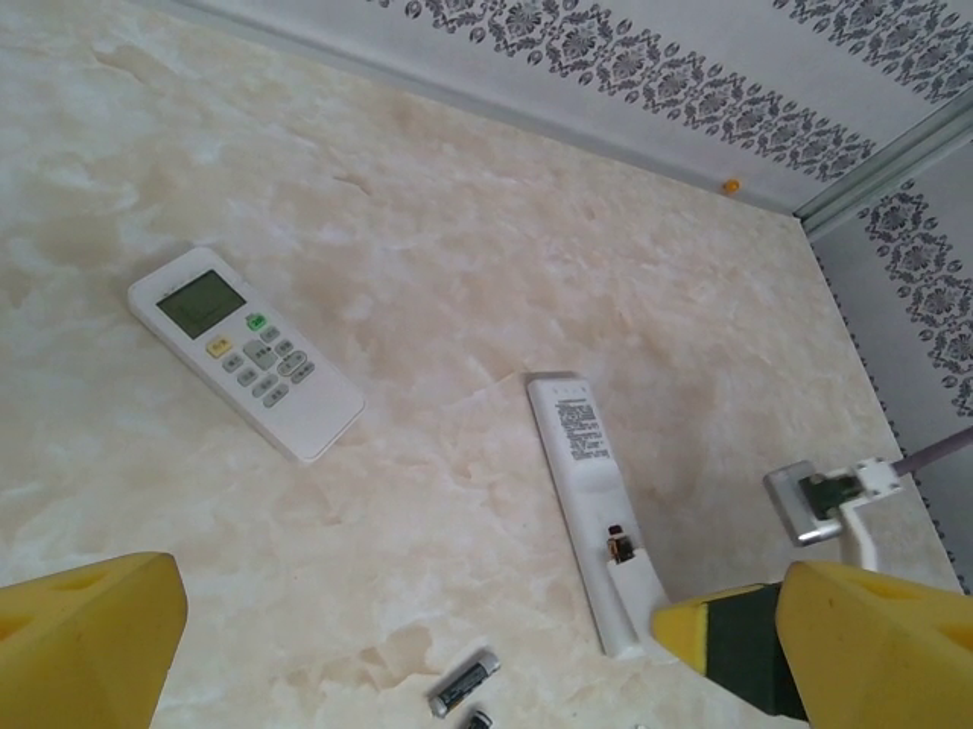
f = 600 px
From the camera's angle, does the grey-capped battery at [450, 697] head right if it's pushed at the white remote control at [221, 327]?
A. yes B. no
B
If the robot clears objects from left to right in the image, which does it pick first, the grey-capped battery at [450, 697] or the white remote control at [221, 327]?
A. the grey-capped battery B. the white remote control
B
